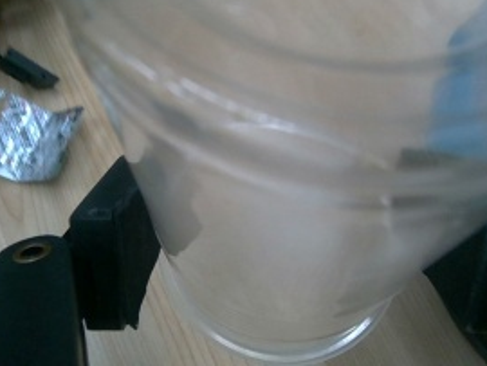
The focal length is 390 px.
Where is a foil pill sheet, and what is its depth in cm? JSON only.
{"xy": [17, 136], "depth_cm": 27.6}
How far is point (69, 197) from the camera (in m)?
0.266
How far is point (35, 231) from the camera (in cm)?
25.6
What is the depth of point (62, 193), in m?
0.268
